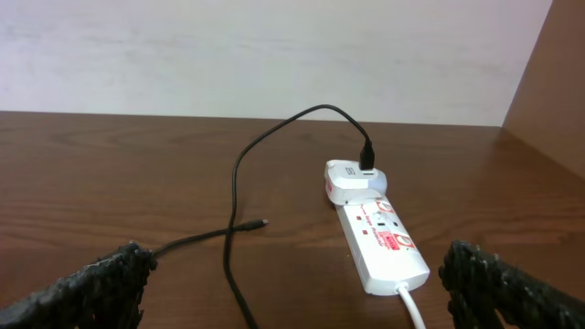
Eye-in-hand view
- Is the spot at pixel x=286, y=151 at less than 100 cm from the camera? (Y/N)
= Y
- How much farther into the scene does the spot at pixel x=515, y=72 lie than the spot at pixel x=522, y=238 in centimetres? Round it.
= 26
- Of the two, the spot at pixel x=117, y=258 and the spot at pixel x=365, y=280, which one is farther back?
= spot at pixel x=365, y=280
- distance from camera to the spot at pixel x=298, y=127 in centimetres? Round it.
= 59
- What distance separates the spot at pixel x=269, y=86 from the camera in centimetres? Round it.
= 58
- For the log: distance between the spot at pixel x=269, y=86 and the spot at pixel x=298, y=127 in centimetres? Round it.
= 10
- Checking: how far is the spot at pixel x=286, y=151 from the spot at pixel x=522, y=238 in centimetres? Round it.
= 34
